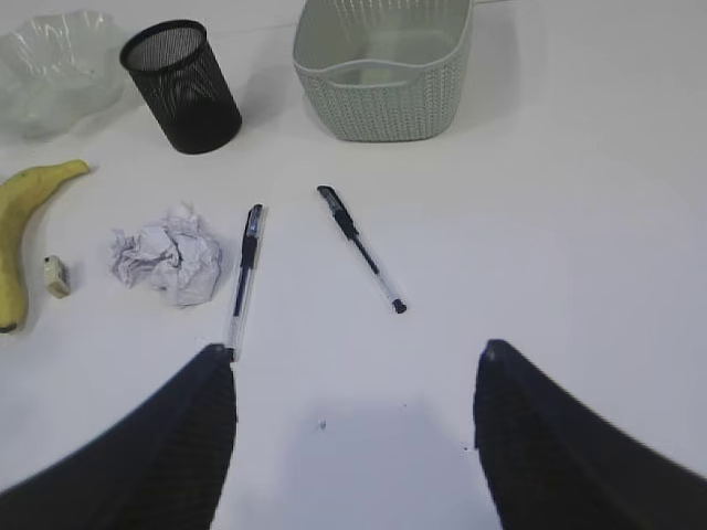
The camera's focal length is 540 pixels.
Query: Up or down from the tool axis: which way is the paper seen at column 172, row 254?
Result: down
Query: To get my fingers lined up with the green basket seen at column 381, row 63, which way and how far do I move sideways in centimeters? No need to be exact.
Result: 3 right
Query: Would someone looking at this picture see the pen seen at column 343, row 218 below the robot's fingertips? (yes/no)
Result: No.
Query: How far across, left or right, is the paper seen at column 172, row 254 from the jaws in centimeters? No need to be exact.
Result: 14 left
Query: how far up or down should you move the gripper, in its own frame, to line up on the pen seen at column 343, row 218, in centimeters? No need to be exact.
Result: 10 down
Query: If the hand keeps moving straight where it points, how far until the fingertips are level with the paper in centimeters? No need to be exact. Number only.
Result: 30
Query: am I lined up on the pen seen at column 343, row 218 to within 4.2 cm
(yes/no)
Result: No.
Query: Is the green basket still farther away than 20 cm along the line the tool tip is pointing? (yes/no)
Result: Yes.
